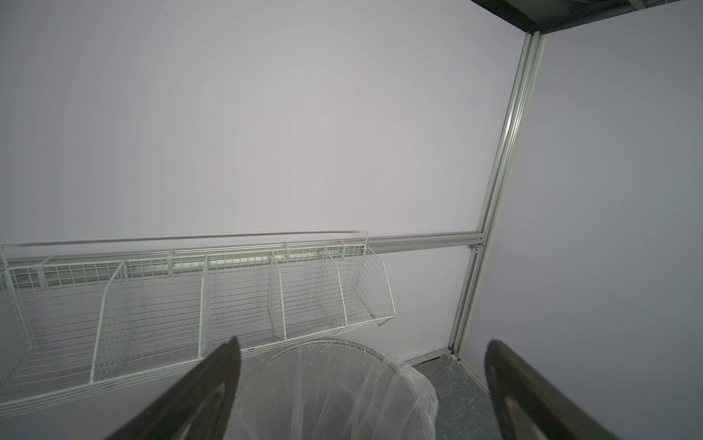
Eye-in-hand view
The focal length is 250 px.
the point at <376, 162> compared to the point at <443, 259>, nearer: The point at <376, 162>
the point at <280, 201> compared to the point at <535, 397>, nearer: The point at <535, 397>
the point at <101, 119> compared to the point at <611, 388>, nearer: The point at <101, 119>
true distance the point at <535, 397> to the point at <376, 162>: 52.4 cm
